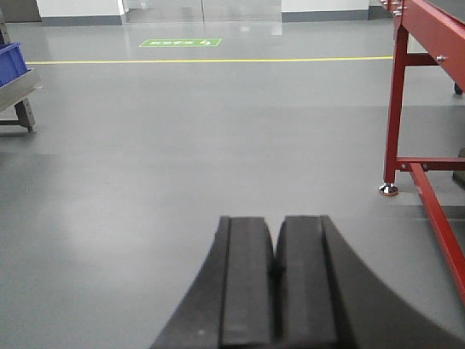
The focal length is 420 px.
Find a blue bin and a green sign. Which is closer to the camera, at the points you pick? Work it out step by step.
Blue bin: at (12, 62), depth ≈ 204.7 cm
Green sign: at (184, 43), depth ≈ 399.5 cm
Comparison: 204.7 < 399.5
Closer: blue bin
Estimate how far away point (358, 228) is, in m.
1.497
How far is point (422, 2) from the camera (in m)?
1.271
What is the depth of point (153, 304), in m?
1.242
